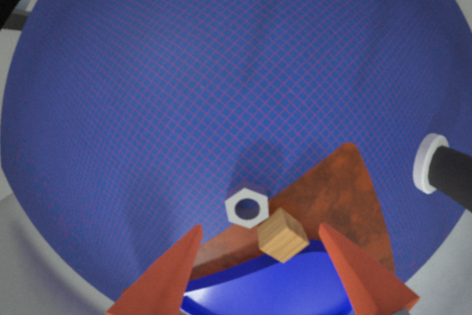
**Can you confirm the jaws are lined up with the block seen at 281,236 to within 0.5 inches?**
no

**In which lateral direction, left or right, does the nut seen at 247,214 sit relative to the gripper? Reply in plain English.**
Should be left.

**how to center the jaws on the tray seen at 271,297? left or right, up or down, how much
[inches] Reply in plain English.**
Correction is 1.1 inches right and 7.4 inches down.

**Please report the distance between the lens and the tray seen at 271,297. [inches] Reply in plain English.**
Roughly 9.6 inches.

